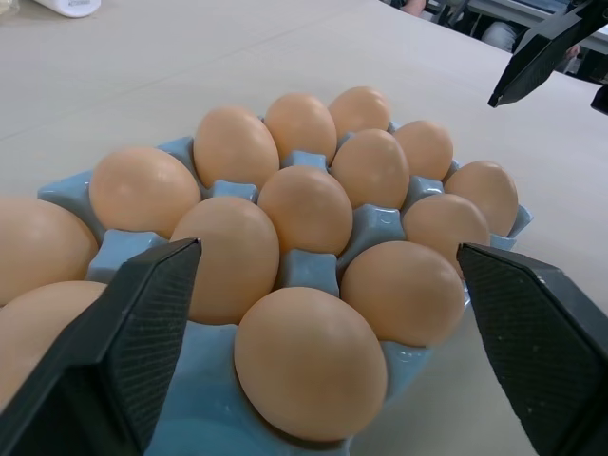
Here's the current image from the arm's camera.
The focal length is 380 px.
From where this photo was taken, how far away is the egg carton at <313, 272> (meters)? Roughly is fine. Answer in a sentence.

Relative to the camera, the egg carton at <313, 272> sits at a depth of 0.14 metres.

Does the point at <361, 295> appear closer to the camera than the point at <254, 428> in this picture? Write 1 for yes and 0 for no.

0

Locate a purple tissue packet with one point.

I'd need a view that shows the purple tissue packet, and this one doesn't.

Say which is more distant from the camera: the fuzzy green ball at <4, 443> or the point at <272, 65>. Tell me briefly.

I don't see a fuzzy green ball.

